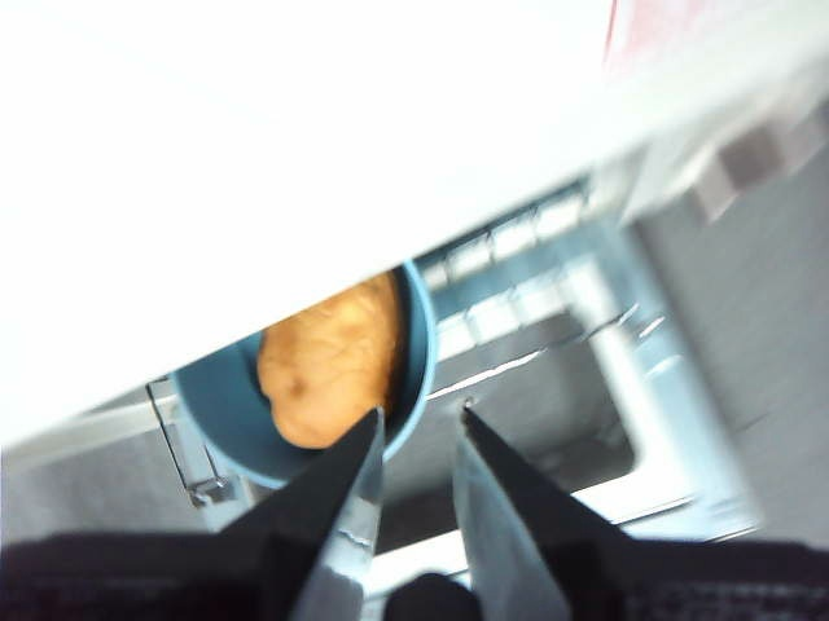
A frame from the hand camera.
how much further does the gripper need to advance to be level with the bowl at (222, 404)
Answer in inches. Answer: 4.4 in.
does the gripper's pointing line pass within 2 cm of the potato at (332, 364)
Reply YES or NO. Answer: NO.
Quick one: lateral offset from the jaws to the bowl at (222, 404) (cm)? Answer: 9.0 cm left.
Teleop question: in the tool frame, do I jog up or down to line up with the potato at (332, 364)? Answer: Down.
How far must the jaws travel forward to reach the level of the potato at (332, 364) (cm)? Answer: 9.9 cm.
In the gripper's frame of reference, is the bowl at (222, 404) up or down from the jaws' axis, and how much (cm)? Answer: 6.2 cm down.
